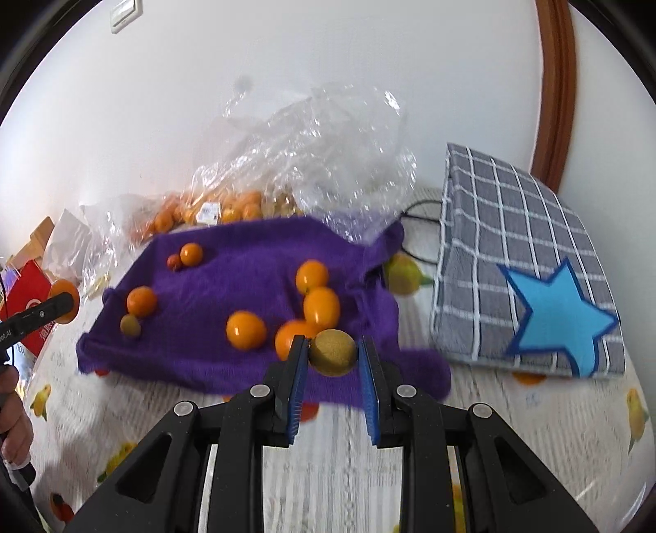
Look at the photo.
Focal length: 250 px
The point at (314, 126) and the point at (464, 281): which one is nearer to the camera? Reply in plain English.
The point at (464, 281) is nearer.
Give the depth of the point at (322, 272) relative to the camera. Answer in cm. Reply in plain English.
Approximately 23.8 cm.
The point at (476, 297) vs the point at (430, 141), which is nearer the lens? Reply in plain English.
The point at (476, 297), it seems.
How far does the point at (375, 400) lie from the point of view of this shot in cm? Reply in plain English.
7.6 cm.
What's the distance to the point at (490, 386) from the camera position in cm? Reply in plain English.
I'd estimate 15.8 cm.
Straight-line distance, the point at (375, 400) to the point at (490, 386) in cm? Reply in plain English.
My estimate is 14.5 cm.
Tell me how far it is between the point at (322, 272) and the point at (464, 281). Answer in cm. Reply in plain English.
Somewhere around 14.0 cm.
